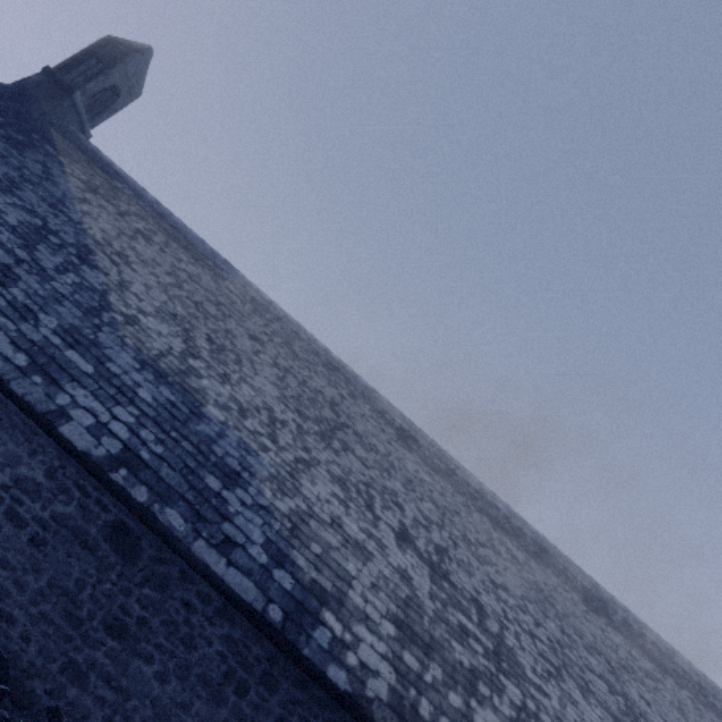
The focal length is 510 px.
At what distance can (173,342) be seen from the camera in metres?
10.0

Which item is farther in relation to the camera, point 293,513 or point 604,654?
point 604,654

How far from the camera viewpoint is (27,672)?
19.4 ft

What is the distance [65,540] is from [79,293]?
4804 millimetres

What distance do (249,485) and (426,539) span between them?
4530 millimetres

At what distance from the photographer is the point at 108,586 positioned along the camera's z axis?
6.43 meters

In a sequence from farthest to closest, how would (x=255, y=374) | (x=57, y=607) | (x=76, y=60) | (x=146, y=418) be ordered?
(x=76, y=60), (x=255, y=374), (x=146, y=418), (x=57, y=607)

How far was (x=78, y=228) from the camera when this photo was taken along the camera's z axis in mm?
10865

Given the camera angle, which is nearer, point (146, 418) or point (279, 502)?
point (146, 418)

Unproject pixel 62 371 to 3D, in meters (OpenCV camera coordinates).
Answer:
(-4.66, 0.16, 7.48)

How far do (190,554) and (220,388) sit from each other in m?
3.90

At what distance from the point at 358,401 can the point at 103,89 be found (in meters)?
12.9

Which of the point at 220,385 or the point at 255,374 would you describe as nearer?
the point at 220,385

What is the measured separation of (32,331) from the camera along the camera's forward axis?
7.66 m

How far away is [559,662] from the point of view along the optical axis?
1100cm

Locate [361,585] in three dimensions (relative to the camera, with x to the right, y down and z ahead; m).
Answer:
(-0.03, 3.71, 8.44)

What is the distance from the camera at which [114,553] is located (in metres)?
6.56

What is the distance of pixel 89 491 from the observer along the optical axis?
21.9 feet

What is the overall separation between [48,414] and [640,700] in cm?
1383

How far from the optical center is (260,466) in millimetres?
8965

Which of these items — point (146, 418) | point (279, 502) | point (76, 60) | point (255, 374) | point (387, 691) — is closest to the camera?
point (387, 691)

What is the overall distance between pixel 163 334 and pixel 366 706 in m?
7.30

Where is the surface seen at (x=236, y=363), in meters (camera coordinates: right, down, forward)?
(-2.82, 0.06, 11.07)
